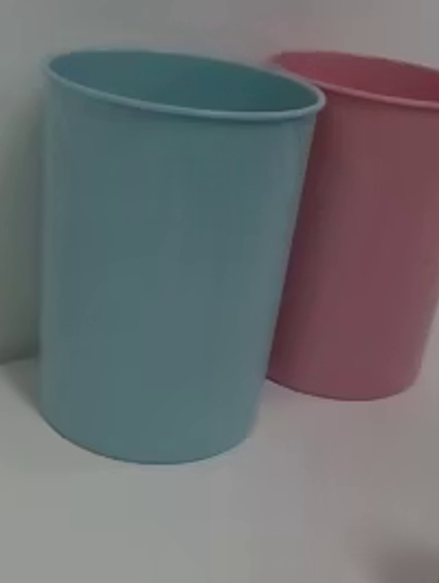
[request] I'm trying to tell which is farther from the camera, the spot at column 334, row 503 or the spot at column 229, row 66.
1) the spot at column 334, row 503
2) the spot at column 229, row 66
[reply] 2
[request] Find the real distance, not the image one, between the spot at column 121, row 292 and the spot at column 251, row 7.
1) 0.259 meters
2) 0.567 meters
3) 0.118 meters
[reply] 1
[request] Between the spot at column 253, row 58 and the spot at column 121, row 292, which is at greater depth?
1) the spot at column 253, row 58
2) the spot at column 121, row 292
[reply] 1
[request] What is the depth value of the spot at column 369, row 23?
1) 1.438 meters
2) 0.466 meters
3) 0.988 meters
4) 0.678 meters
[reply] 4
